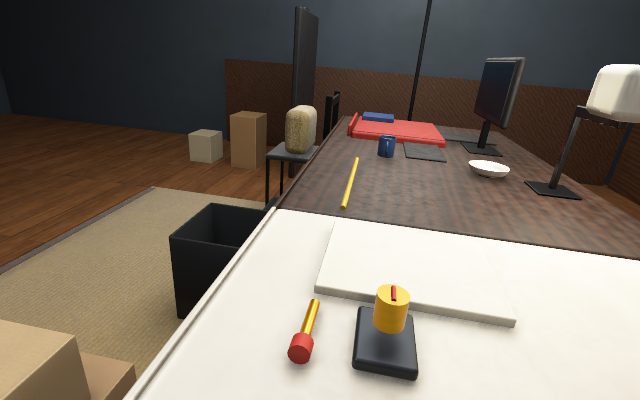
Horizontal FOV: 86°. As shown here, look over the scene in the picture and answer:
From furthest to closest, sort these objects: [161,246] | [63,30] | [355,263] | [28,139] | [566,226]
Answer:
[63,30]
[28,139]
[161,246]
[566,226]
[355,263]

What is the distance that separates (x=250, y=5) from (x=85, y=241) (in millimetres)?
3318

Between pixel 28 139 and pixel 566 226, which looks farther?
pixel 28 139

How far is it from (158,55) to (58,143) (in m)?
1.631

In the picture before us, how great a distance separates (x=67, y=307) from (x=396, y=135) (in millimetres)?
1873

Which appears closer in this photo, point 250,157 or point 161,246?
point 161,246

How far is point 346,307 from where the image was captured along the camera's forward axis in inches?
25.80

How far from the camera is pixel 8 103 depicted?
5171mm

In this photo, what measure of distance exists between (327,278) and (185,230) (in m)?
1.021

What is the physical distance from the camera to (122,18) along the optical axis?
14.504ft

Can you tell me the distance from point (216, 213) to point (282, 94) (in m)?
2.946

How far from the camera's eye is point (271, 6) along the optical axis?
13.329 feet

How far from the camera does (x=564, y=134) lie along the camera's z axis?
394.9 centimetres

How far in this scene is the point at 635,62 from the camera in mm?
3647

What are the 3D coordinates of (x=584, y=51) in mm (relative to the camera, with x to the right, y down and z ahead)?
(2841, -1595, 3690)

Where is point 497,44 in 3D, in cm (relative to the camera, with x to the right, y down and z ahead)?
(196.6, -172.3, 380.5)

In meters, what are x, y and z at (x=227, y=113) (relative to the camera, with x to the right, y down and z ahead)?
(-1.229, -1.149, 4.563)

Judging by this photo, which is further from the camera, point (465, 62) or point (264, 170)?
point (465, 62)

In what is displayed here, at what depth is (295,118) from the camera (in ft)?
7.724

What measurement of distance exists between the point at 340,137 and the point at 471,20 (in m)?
2.815

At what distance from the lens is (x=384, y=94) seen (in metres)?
4.130

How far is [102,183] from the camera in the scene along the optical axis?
3.011 meters

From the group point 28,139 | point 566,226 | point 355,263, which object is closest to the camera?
point 355,263
